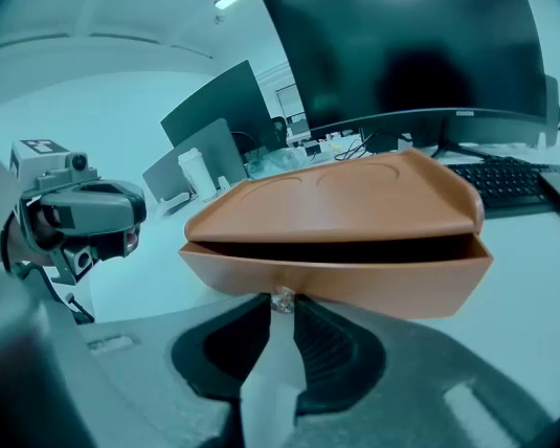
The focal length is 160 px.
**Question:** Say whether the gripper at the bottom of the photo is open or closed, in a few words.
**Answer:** Closed, or nearly so

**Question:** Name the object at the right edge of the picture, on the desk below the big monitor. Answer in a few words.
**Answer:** A black keyboard

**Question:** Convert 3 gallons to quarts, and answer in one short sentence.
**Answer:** 3 gallons is 12 quarts.

**Question:** What's the range from the camera to the lid @ [346, 199]? Answer in inches.
**Answer:** 4.7in.

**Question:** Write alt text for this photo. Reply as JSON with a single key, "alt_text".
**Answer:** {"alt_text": "Wrist-camera view of a gripper in front of an orange-brown box with its lid slightly open, on a white desk with monitors and a keyboard behind it and another robotic gripper at the left."}

